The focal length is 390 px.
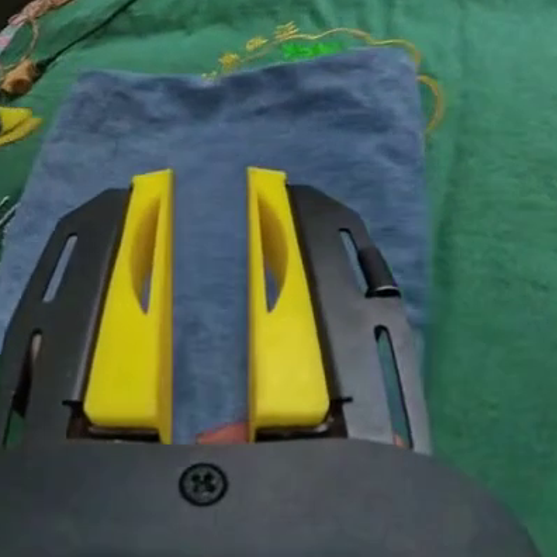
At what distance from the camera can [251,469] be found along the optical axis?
54 millimetres

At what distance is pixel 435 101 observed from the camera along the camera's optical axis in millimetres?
304

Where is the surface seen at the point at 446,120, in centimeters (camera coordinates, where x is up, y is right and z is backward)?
(12.1, 14.2, -29.4)

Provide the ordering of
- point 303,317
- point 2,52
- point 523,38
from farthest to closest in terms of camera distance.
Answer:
point 2,52 → point 523,38 → point 303,317

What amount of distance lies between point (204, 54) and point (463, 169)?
357 mm

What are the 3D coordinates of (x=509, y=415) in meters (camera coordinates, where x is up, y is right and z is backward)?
(-0.087, 0.139, -0.218)

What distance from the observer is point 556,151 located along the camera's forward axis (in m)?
0.251

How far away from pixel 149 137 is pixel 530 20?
395mm

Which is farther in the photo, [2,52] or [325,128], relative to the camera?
[2,52]

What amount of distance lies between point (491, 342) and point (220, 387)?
6.98 inches

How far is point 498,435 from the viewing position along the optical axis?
8.55 inches

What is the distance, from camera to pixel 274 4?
42.5 cm

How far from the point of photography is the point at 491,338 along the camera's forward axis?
237 mm

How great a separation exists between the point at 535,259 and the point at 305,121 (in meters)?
0.201

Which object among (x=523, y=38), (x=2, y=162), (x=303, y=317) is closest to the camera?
(x=303, y=317)

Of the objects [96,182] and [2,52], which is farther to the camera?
[2,52]

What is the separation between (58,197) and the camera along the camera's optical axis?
1.135ft

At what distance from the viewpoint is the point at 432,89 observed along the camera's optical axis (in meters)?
0.308

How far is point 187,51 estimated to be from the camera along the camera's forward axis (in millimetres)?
463

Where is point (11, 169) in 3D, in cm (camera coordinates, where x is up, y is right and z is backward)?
(15.2, -40.5, -49.8)

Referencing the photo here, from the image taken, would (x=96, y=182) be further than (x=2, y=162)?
No

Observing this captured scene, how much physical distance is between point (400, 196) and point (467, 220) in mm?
52

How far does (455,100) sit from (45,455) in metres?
0.352
